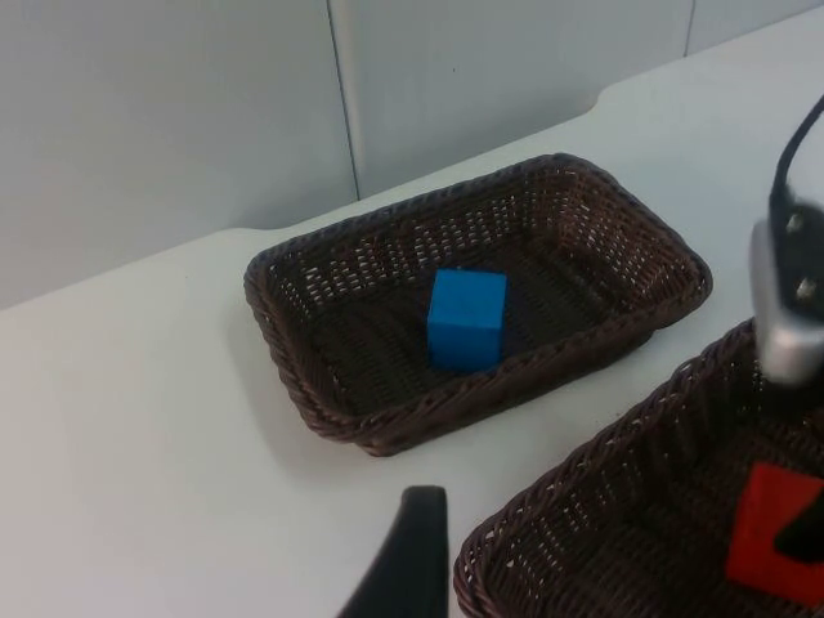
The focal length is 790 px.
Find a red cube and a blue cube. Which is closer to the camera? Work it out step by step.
Red cube: at (773, 533), depth ≈ 41.1 cm
Blue cube: at (466, 318), depth ≈ 52.1 cm
Comparison: 41.1 < 52.1
Answer: red cube
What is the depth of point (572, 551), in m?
0.456
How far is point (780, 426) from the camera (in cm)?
51.2
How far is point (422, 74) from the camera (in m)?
0.712
